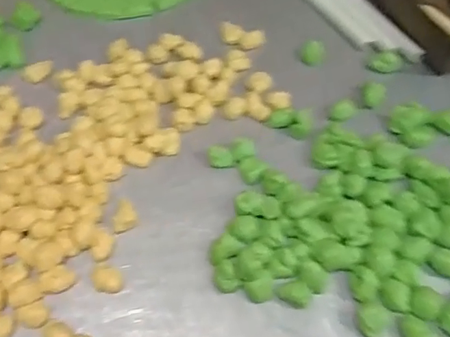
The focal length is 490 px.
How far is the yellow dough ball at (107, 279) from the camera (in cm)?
52.7
